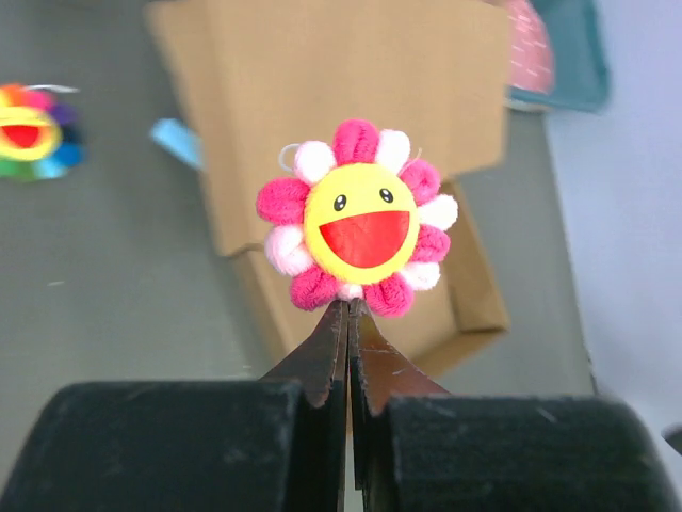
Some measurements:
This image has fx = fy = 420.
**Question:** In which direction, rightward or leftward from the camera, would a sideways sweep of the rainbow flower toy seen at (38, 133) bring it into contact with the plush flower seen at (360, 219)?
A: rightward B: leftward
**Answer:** A

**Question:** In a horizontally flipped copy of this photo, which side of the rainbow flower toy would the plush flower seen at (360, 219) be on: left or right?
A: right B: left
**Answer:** B

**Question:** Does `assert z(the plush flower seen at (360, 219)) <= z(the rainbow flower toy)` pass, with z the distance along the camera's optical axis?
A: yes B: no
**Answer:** A

